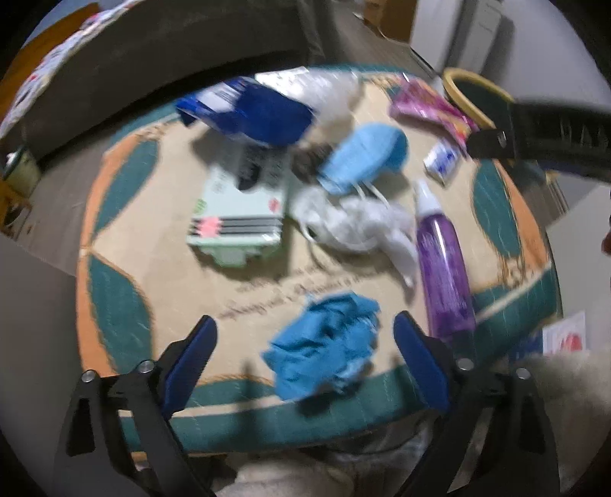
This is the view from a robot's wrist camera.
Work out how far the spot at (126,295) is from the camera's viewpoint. about 0.157m
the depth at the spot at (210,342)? about 0.106m
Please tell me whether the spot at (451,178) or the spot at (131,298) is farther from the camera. the spot at (451,178)
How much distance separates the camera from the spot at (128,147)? about 0.223m
